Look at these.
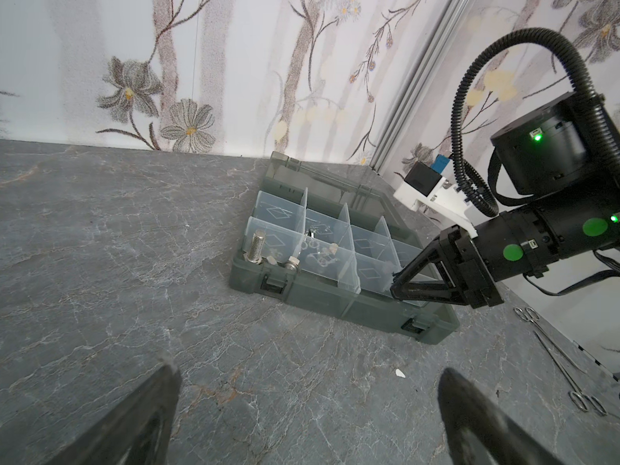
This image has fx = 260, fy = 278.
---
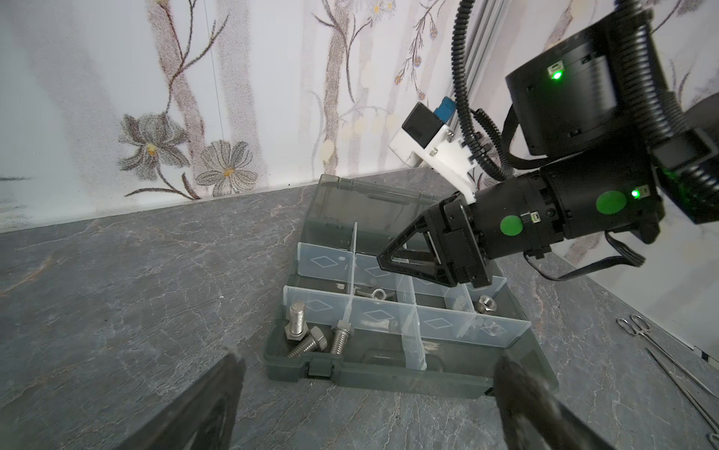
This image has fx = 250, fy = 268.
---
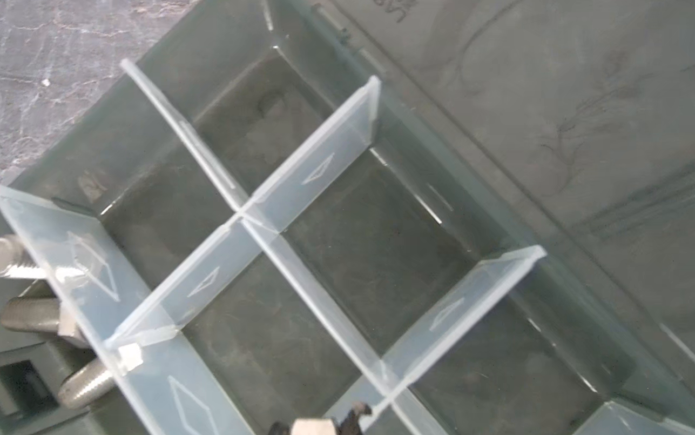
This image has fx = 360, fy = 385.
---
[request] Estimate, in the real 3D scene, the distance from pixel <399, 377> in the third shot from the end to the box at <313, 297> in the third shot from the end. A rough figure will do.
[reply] About 13cm apart.
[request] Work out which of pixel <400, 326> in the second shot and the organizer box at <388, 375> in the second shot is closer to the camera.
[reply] Closer: the organizer box at <388, 375> in the second shot
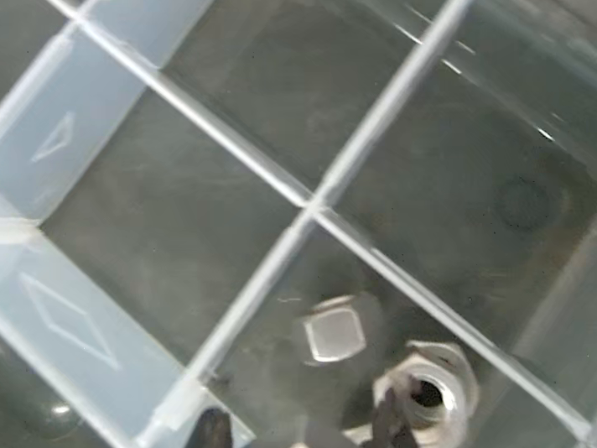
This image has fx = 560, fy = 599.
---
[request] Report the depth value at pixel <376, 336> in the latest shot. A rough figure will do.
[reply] Somewhere near 19cm.
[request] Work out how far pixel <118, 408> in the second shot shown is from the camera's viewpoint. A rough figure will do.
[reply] I'd say 21cm.
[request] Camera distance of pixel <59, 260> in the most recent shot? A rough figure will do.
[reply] Roughly 19cm from the viewpoint.
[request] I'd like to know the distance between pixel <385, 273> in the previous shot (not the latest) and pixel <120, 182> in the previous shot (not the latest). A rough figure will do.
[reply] I get 14cm.
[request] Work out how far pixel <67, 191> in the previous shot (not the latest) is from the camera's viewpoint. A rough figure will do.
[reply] I'd say 15cm.
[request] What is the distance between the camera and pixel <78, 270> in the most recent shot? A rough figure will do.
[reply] Close to 19cm.
